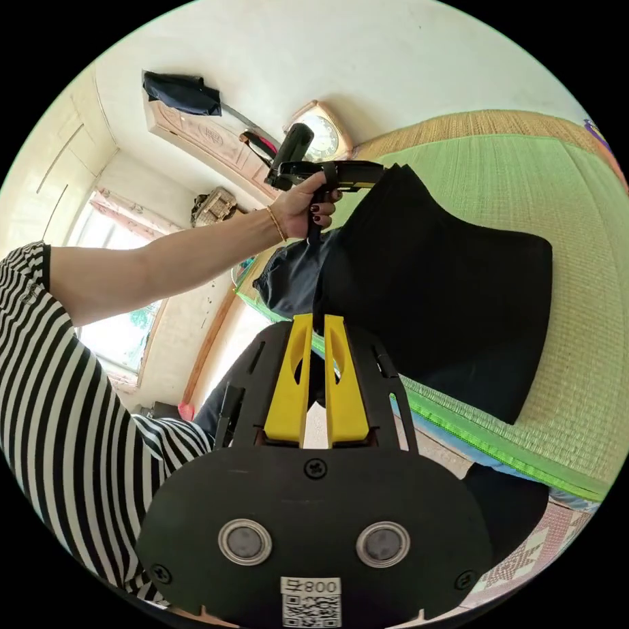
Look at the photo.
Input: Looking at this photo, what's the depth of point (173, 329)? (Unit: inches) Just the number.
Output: 111.9
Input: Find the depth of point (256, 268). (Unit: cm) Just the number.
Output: 97.3
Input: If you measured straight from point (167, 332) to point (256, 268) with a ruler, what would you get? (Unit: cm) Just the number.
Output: 295.9
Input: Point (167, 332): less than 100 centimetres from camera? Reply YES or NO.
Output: NO
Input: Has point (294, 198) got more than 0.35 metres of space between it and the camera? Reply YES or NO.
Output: NO
